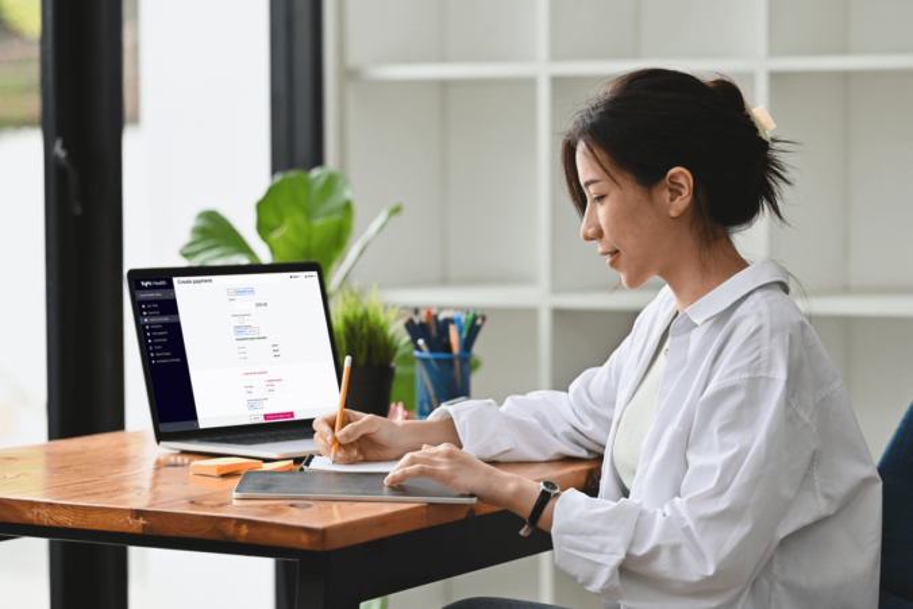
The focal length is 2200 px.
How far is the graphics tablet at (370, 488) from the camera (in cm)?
287.6
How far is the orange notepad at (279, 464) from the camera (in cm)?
303.3
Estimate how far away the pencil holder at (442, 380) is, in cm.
339.0
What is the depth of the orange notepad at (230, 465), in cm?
300.0
